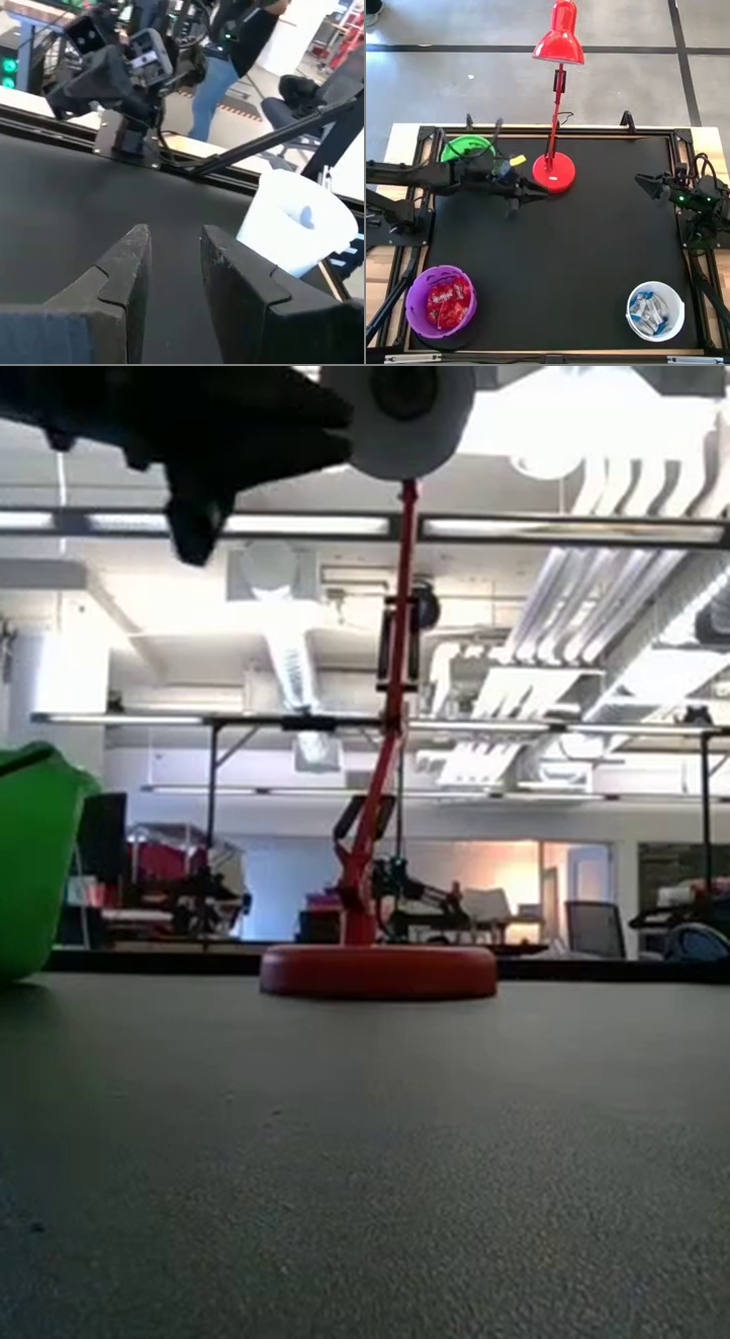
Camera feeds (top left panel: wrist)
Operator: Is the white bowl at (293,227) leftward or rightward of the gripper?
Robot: right
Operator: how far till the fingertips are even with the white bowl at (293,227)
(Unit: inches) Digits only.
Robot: 11.4
